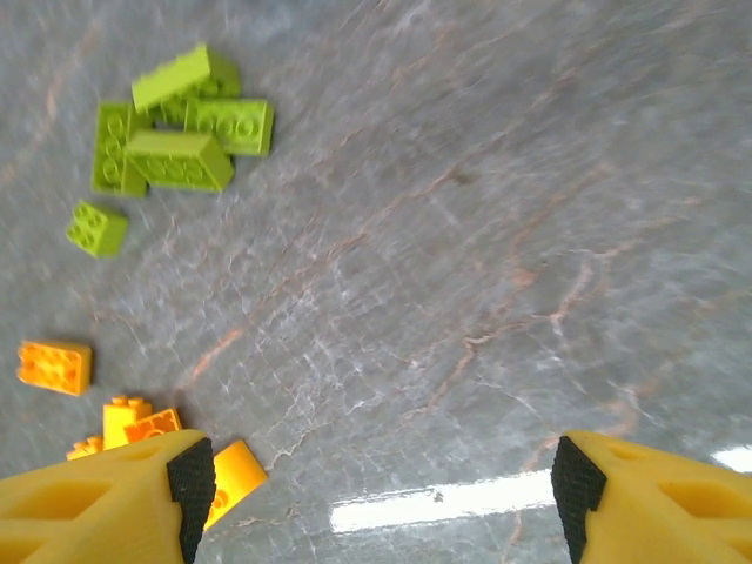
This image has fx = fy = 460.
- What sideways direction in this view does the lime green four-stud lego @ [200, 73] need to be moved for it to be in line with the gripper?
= right
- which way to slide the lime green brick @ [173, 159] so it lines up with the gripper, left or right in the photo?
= right
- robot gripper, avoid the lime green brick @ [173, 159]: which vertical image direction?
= down
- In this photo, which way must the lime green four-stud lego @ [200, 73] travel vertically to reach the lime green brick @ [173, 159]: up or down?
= down
